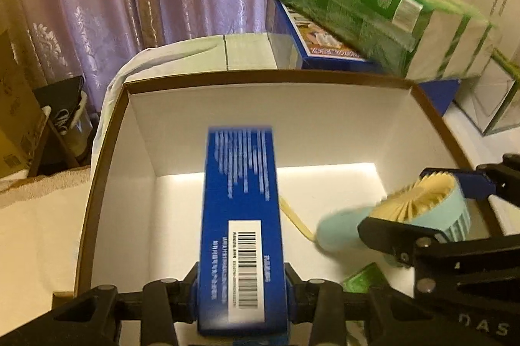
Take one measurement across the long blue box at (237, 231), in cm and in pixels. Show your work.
True size ≈ 3.5 cm
Opposite edges: (201, 232), (280, 231)
Apparent size = √((280 - 201)² + (232 - 231)²) = 79 px
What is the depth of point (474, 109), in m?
0.366
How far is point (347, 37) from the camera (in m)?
0.282
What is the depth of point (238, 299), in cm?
10.9
